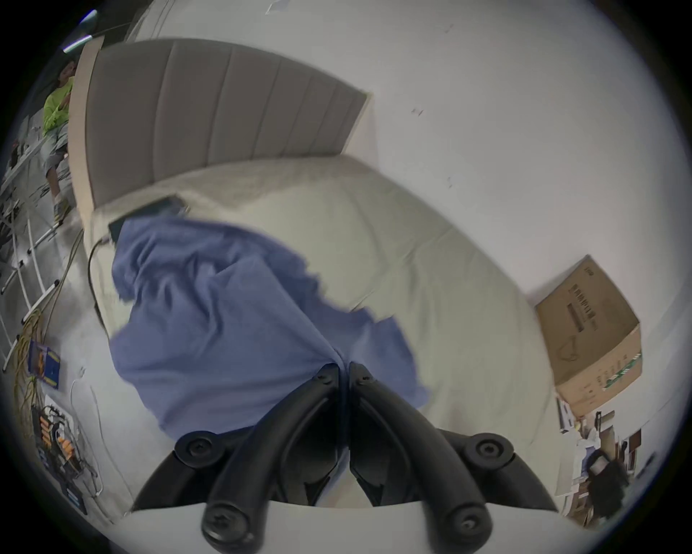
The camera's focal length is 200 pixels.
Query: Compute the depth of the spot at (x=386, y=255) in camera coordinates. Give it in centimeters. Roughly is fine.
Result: The depth is 47 centimeters.
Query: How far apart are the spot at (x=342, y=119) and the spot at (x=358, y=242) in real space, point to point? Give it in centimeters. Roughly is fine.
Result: Estimated: 72 centimeters.
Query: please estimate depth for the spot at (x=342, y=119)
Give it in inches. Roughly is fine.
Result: About 30 inches from the camera.
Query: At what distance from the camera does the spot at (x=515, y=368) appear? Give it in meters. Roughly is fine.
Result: Around 0.42 meters.
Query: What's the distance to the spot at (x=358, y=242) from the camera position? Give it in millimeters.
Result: The camera is 458 millimeters from the spot at (x=358, y=242).
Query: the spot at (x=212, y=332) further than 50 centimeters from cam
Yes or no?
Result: no
